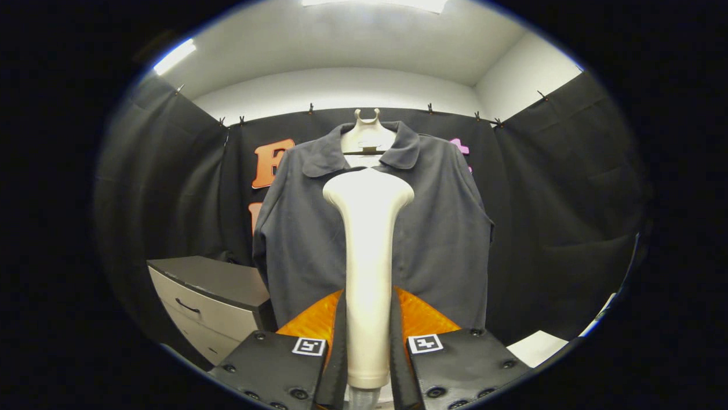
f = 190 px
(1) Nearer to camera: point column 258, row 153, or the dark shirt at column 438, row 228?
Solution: The dark shirt at column 438, row 228
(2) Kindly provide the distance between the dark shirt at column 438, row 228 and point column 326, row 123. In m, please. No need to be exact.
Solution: ~1.10 meters
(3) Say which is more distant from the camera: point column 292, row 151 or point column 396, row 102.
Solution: Point column 396, row 102
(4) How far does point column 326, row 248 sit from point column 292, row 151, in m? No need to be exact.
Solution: ~0.26 meters
